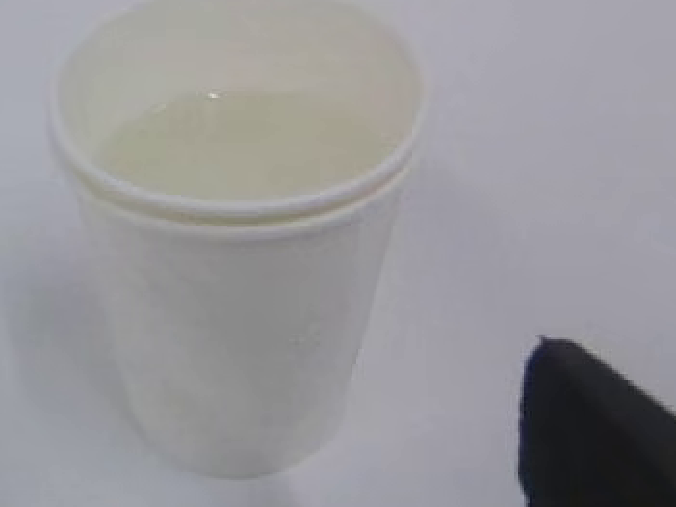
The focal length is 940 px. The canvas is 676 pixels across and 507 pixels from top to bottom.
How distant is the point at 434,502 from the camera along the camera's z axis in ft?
0.716

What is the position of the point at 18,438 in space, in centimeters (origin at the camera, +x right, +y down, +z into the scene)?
(-7.5, 4.3, 22.0)

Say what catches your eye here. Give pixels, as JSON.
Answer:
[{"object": "cup", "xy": [239, 222]}]

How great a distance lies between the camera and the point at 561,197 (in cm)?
29.8

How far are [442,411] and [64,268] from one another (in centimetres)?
10.9

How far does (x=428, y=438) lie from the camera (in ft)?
0.755

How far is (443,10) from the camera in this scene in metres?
0.376

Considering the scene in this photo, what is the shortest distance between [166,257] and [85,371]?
0.078 metres

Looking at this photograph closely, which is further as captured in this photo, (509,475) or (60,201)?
(60,201)

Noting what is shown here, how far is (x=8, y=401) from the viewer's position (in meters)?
0.227

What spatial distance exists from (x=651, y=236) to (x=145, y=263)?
0.170 metres

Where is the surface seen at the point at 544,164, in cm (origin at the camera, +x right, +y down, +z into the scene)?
(6.5, -2.9, 31.0)

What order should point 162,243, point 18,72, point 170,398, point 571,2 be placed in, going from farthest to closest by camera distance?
point 571,2, point 18,72, point 170,398, point 162,243

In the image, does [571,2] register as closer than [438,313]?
No

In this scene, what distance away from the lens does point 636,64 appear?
35.5 centimetres

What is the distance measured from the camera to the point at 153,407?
0.213 metres

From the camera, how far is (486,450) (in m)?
0.229
